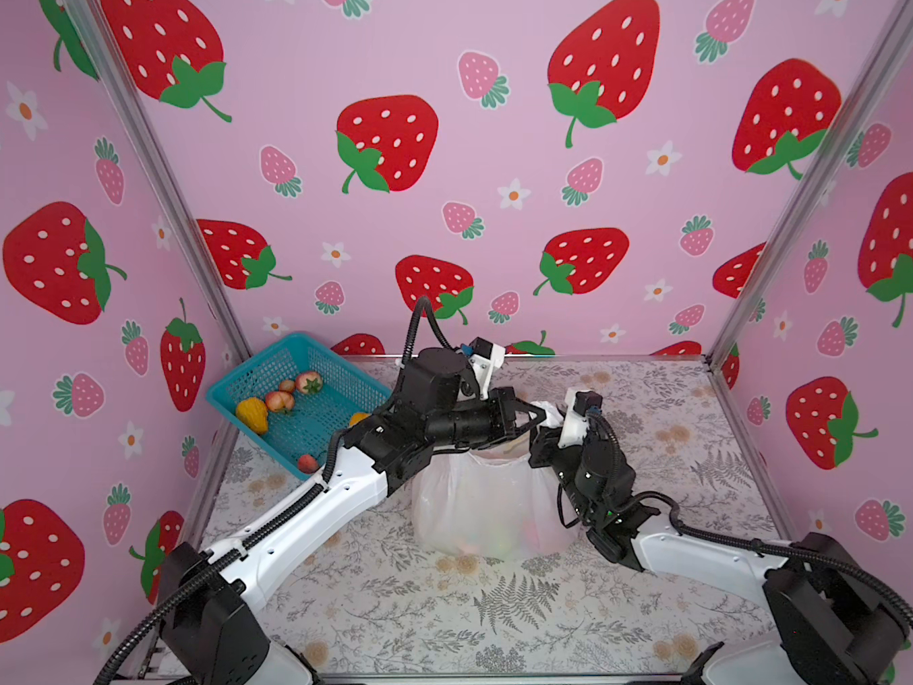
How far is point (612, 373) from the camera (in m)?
1.215
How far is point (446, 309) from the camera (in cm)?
117.2
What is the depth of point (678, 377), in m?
1.212
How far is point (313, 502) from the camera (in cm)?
48.3
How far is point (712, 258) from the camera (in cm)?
106.7
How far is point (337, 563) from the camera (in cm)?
90.7
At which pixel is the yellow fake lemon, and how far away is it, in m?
(253, 411), 1.068 m
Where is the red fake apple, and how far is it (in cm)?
(278, 401), 108.9 cm
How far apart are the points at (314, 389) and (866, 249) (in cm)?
108.4
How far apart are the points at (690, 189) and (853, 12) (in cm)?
62.7
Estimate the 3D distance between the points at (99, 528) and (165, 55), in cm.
75.0
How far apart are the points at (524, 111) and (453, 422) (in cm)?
58.9
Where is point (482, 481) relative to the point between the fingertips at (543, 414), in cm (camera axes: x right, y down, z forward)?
-8.5, 10.3, 5.9
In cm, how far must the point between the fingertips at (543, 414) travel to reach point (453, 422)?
15.8
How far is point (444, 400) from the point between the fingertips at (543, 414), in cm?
19.0
